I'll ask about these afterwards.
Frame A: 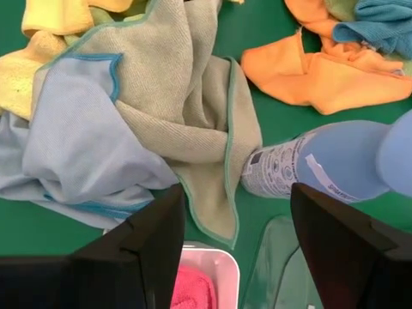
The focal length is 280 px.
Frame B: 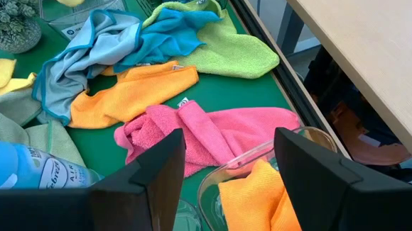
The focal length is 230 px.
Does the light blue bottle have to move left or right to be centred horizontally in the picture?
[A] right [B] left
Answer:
A
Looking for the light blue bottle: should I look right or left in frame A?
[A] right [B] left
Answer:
A
